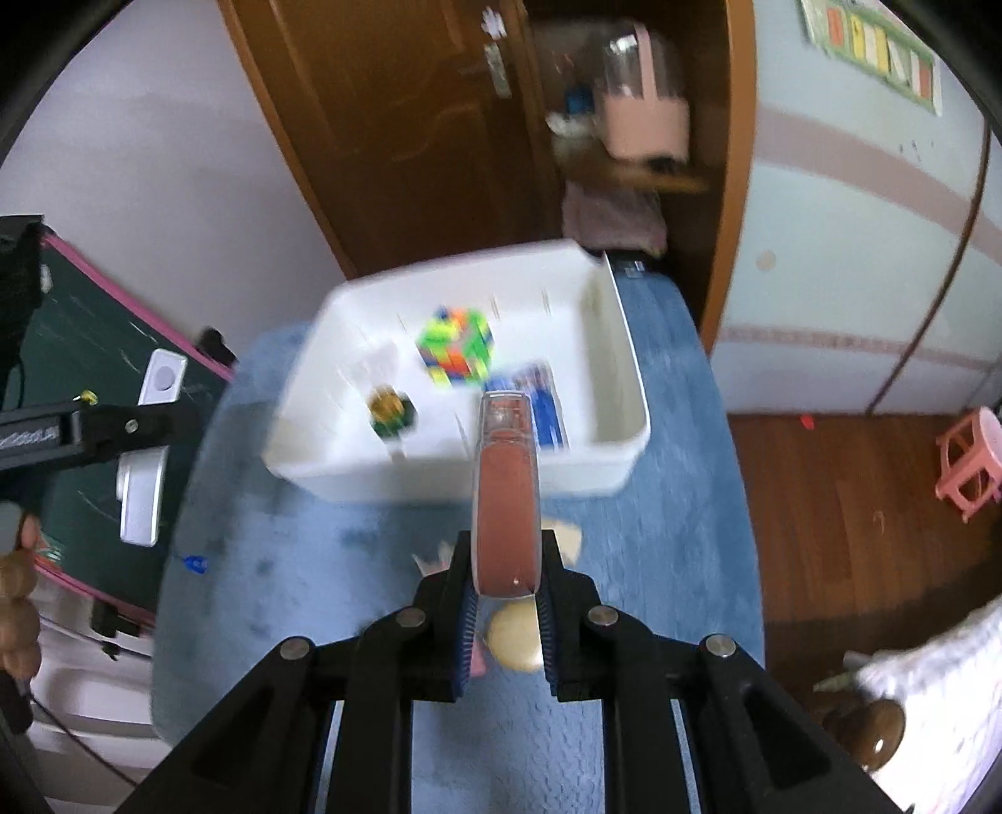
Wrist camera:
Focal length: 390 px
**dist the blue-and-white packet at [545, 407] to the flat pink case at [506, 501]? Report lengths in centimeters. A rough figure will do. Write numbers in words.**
Twenty centimetres

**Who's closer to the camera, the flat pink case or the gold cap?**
The flat pink case

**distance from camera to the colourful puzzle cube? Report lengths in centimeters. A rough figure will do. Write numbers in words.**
Thirty-five centimetres

